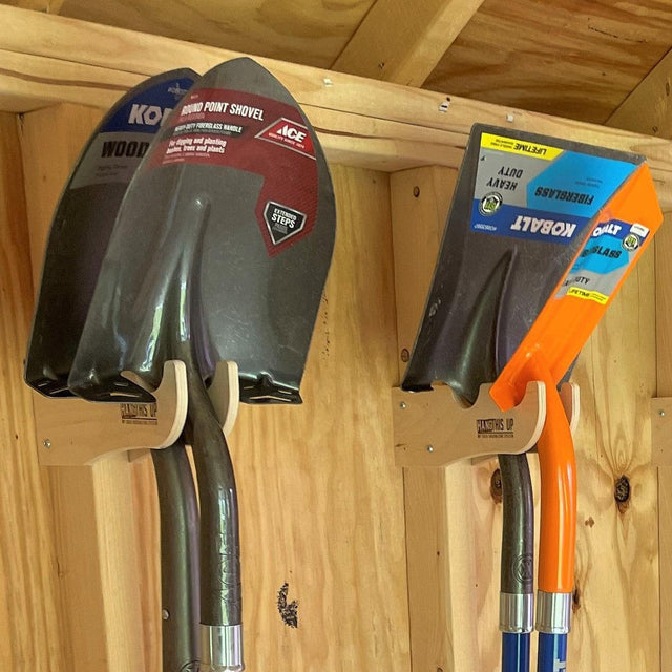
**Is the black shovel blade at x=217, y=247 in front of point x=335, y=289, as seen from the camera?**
Yes

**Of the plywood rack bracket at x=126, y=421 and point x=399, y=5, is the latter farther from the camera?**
Yes

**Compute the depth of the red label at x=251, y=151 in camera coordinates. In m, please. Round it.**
Around 1.50 m.

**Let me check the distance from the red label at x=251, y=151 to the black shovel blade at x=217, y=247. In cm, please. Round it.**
Estimated: 9 cm.

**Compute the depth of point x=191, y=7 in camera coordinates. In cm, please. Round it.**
It's about 172 cm away.

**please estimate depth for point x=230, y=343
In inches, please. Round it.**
Approximately 59 in.

